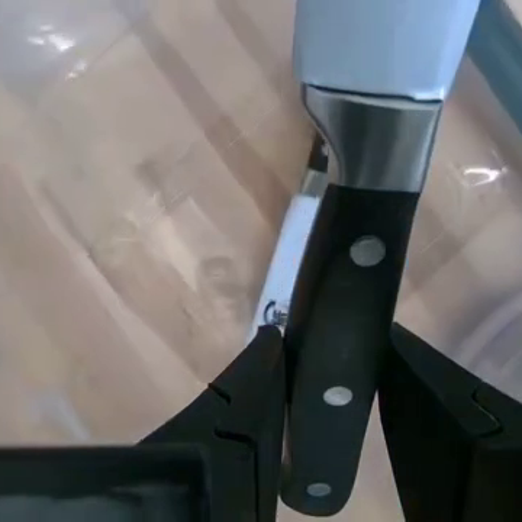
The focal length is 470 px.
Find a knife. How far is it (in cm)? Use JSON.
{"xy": [379, 48], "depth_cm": 7.1}
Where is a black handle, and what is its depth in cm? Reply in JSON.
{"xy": [344, 302], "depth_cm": 8.4}
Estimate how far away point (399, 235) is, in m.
0.080
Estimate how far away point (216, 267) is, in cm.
26.2
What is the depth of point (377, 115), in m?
0.073
